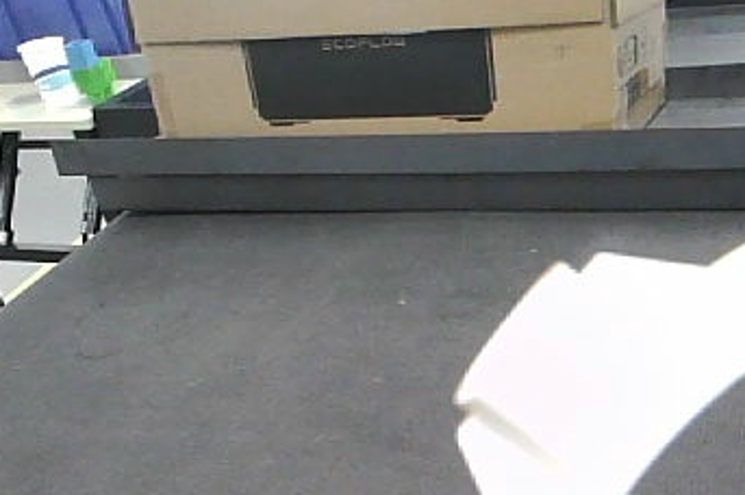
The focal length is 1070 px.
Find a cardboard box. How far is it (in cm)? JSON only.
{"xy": [565, 77], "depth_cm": 93.0}
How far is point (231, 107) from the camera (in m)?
1.03
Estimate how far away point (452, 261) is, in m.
0.92
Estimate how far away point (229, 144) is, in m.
1.02
